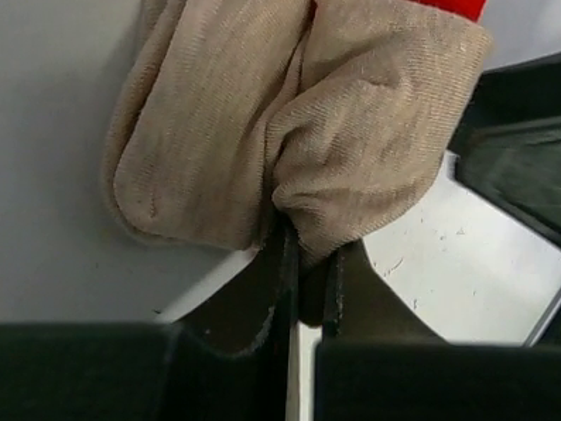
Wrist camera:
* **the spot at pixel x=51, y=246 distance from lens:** 118 mm
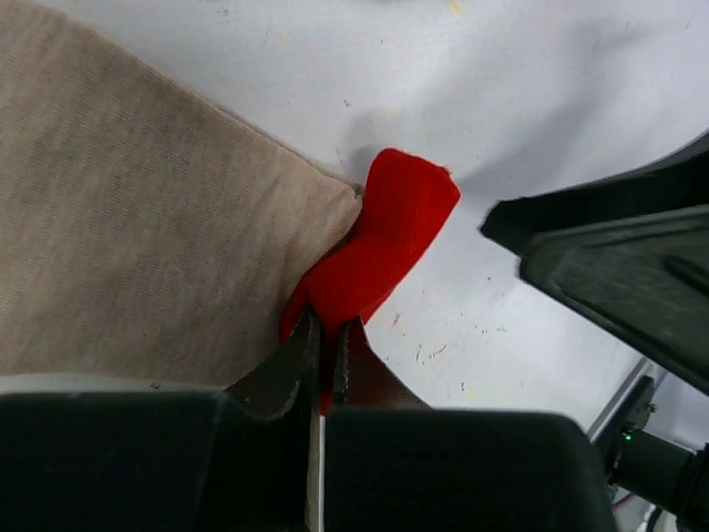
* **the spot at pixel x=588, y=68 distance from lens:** 263 mm
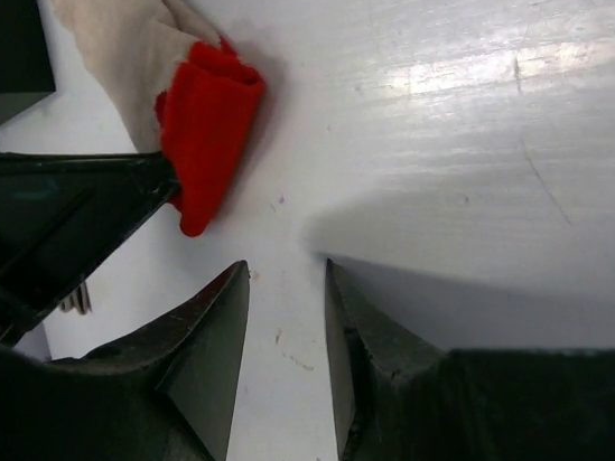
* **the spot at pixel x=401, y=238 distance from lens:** 127 mm
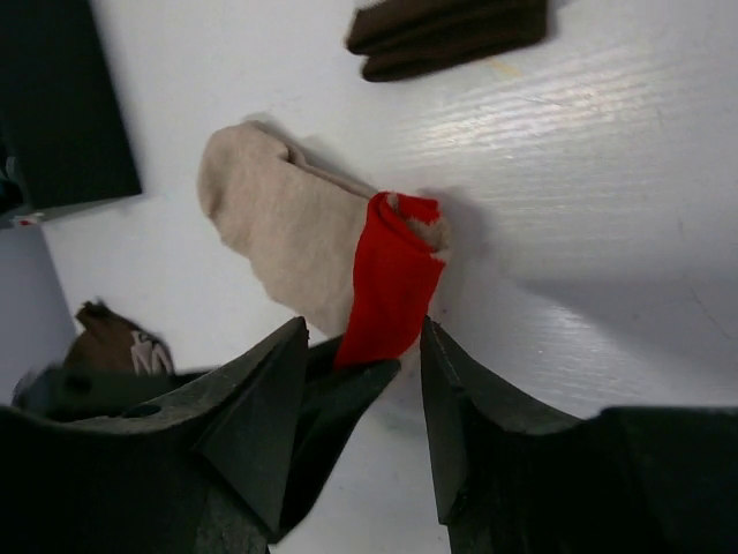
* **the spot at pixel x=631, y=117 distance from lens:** 130 mm
